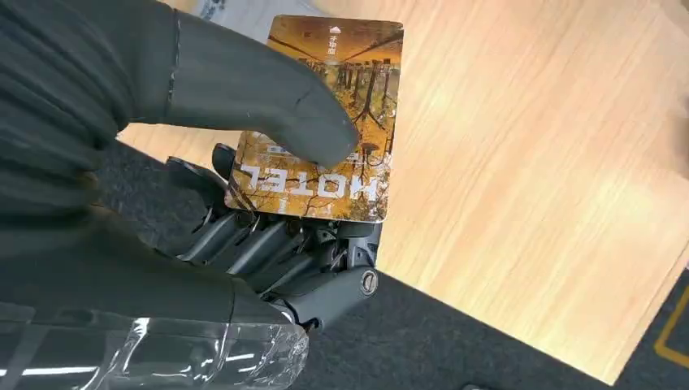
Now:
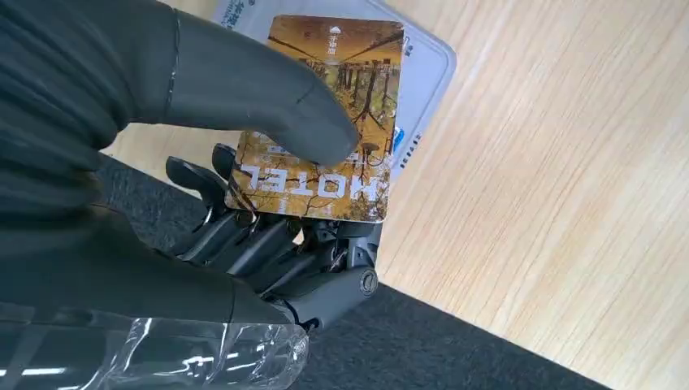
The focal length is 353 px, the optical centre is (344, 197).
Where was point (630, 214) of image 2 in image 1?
[526, 193]
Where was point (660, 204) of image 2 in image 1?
[549, 186]
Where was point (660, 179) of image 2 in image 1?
[548, 167]
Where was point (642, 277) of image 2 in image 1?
[536, 245]
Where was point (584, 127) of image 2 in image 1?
[489, 122]
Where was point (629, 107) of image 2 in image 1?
[523, 109]
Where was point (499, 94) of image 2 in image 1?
[422, 93]
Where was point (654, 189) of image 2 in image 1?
[544, 174]
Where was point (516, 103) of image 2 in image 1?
[435, 101]
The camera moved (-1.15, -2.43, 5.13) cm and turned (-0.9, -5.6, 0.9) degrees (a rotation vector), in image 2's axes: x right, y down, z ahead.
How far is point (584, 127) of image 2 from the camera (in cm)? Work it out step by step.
In image 1: (489, 122)
Lens distortion: small
Corrected for the turn = (489, 122) rotated by (0.9, 5.6, -0.9) degrees = (530, 110)
Disparity in x = 530 - 584 = -54 px
Pixels from centre = 530 - 344 = 186 px
Depth = (focal length · move right - pixels from centre · move ahead) / disparity = (353 · (-1.15) - 186 · 5.13) / (-54) = (-405.95 - 954.18) / (-54) = -1360.13 / (-54) = 25.2 cm
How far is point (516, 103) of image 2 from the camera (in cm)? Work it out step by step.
In image 1: (435, 101)
Lens distortion: small
Corrected for the turn = (435, 101) rotated by (0.9, 5.6, -0.9) degrees = (472, 90)
Disparity in x = 472 - 516 = -44 px
Pixels from centre = 472 - 344 = 128 px
Depth = (focal length · move right - pixels from centre · move ahead) / disparity = (353 · (-1.15) - 128 · 5.13) / (-44) = (-405.95 - 656.64) / (-44) = -1062.59 / (-44) = 24.1 cm
